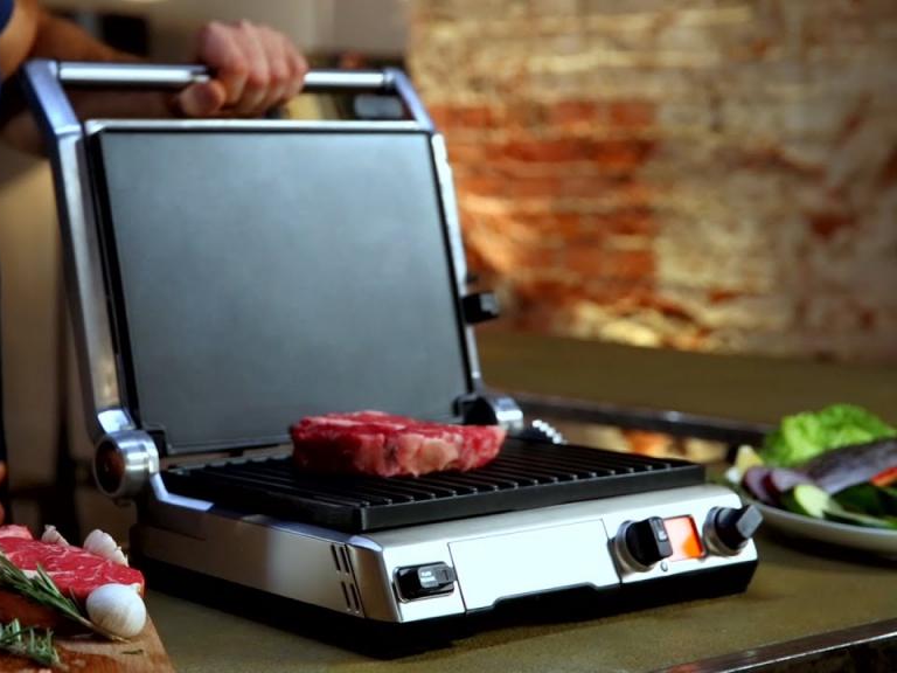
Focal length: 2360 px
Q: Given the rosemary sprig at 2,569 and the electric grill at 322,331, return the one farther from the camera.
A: The electric grill is more distant.
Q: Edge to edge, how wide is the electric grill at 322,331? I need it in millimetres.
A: Approximately 332 millimetres.
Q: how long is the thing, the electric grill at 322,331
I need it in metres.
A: 0.637 metres or so.
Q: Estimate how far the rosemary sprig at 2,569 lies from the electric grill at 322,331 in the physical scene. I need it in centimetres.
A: Roughly 45.6 centimetres in a straight line.
